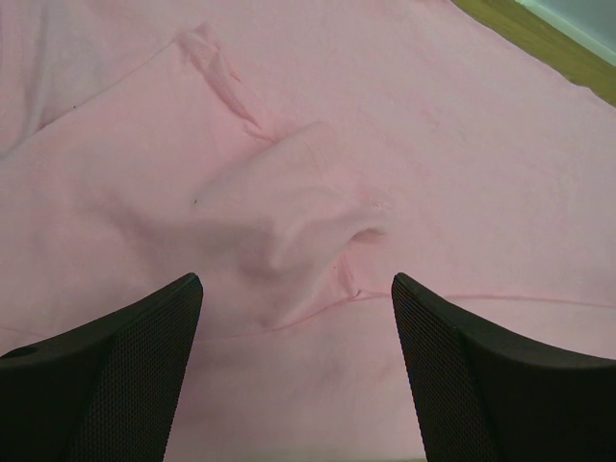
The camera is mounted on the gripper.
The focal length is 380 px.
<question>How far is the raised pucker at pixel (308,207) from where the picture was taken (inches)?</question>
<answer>Approximately 8.8 inches.</answer>
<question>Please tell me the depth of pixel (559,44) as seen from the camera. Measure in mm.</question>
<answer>Approximately 411 millimeters.</answer>
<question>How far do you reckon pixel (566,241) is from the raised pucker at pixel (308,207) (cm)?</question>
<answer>Approximately 25.5 centimeters.</answer>
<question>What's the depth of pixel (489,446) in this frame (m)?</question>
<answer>Approximately 0.071 meters.</answer>
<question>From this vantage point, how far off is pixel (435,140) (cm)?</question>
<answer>Approximately 28.8 centimeters.</answer>
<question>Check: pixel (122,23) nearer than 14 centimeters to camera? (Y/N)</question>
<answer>N.</answer>
